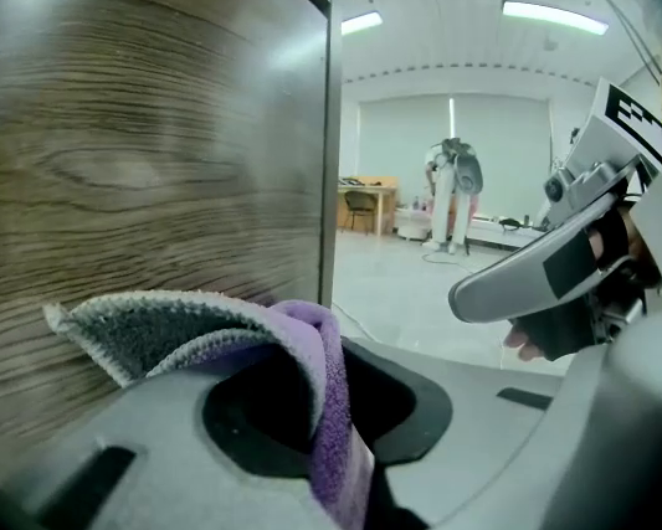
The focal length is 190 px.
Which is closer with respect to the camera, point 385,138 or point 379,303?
point 379,303

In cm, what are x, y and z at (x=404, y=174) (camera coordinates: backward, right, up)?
(-308.5, 136.0, 162.3)

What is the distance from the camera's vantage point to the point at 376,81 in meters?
2.546

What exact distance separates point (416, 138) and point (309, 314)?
385.3 centimetres

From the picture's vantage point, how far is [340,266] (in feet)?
5.014

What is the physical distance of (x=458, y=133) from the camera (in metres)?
2.440

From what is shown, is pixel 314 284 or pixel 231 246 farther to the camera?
pixel 314 284

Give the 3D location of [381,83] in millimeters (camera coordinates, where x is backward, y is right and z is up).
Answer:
(-2545, 1033, 3350)

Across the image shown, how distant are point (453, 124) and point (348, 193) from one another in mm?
2282

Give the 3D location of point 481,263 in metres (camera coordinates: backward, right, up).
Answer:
(-1.780, 1.641, -0.021)

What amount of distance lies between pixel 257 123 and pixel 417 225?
9.739 ft

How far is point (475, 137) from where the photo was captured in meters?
2.339

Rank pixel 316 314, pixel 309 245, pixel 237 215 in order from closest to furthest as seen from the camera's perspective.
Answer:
pixel 237 215 < pixel 316 314 < pixel 309 245

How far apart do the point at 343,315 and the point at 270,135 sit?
87.1 cm

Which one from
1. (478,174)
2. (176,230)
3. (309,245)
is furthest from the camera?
(478,174)

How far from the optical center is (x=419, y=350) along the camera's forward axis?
68.6cm

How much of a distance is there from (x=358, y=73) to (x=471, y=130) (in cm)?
228.5

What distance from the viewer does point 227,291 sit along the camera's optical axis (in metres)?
0.084

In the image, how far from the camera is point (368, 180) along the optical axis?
3220 millimetres

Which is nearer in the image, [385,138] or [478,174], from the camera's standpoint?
[478,174]

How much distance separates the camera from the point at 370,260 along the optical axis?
1736 mm

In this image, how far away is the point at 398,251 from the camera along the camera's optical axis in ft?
6.848

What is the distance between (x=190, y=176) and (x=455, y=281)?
1640mm
